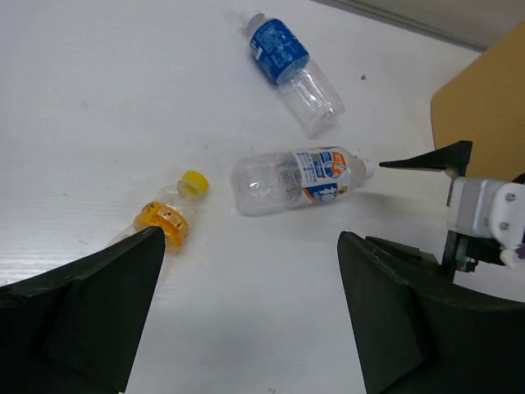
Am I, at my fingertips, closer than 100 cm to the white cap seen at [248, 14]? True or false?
true
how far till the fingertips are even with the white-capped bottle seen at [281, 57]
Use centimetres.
34.7 cm forward.
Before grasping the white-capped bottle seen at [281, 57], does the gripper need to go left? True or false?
false
